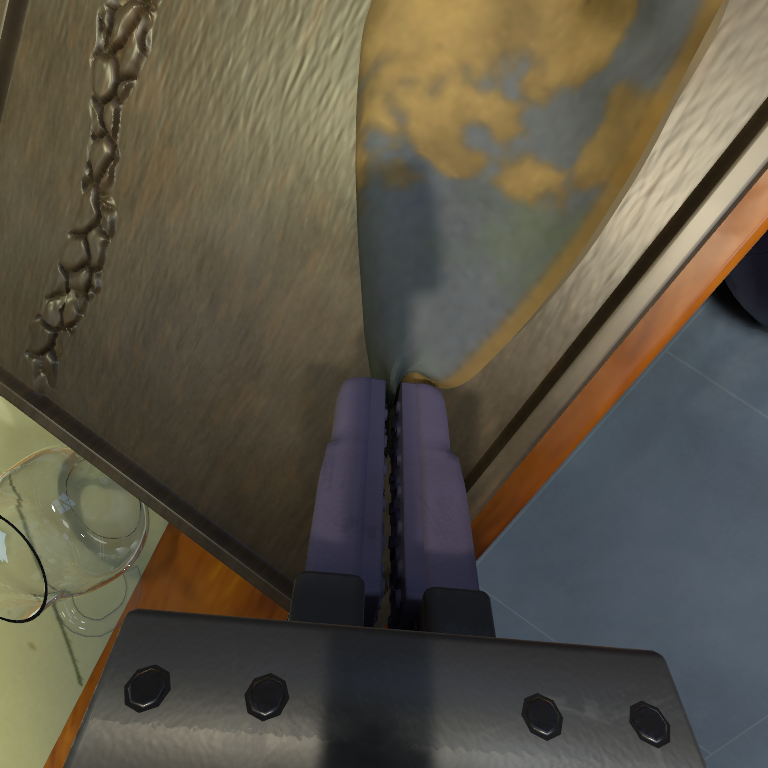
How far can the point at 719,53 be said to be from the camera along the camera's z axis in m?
0.168

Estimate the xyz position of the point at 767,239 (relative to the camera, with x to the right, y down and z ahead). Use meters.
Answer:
(0.475, -0.179, 0.656)

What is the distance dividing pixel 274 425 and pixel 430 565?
17.8 cm

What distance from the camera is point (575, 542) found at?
1.030 metres

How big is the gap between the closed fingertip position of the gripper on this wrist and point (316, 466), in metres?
0.132

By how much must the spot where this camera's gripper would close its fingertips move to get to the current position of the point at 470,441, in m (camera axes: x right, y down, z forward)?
(0.036, 0.019, 0.097)

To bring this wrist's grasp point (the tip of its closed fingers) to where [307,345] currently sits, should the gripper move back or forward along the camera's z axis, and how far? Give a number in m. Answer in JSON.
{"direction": "forward", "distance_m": 0.107}

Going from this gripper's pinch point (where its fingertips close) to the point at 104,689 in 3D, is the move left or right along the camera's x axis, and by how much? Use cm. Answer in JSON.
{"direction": "left", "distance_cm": 3.1}

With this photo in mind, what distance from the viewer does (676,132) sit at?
177 mm

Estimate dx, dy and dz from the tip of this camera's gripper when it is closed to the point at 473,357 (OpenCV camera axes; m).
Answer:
(0.020, -0.012, -0.005)

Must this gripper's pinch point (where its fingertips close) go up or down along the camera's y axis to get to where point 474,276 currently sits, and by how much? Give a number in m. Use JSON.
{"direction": "up", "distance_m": 0.031}

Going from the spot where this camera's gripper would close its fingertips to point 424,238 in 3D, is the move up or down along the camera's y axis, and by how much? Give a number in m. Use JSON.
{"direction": "up", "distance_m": 0.040}

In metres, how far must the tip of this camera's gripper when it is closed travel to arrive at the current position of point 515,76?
0.093

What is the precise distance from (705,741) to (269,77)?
1.388 m

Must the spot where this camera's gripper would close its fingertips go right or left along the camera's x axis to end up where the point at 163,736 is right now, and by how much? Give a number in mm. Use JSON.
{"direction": "left", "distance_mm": 24}

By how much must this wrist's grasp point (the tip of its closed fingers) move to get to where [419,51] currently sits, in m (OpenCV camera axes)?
(0.008, -0.092, 0.007)

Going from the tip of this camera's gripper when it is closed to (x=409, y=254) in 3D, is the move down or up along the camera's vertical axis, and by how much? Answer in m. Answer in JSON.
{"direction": "up", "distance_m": 0.036}

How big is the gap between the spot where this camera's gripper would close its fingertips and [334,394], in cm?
11.2

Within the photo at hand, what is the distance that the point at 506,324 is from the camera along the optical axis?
12.7 centimetres

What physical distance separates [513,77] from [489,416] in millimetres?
126
